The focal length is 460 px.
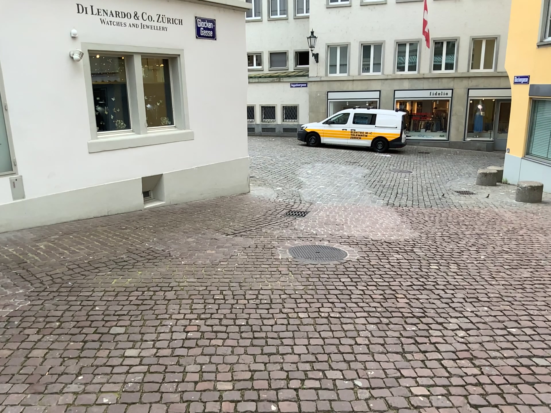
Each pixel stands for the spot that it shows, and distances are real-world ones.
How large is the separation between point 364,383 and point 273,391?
55 centimetres

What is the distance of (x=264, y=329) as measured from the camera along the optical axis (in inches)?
135

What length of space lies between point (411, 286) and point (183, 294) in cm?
215

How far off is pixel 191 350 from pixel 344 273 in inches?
83.8

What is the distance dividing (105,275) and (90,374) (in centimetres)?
191

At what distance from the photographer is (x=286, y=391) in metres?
2.64

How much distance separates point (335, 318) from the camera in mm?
3643

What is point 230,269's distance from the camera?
4.85m

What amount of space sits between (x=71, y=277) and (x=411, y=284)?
332cm

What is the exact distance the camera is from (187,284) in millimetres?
4375

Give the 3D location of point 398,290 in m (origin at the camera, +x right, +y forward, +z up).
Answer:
(1.19, 4.28, -0.78)

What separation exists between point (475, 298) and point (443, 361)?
129 centimetres

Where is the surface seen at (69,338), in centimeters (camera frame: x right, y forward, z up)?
(-142, 323, -92)

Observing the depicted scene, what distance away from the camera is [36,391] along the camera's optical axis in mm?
2572

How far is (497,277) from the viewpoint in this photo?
4.62m

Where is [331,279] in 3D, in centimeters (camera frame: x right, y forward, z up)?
(60, 456, -73)

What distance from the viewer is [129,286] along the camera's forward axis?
4281mm

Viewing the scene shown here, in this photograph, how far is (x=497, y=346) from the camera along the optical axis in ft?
10.5
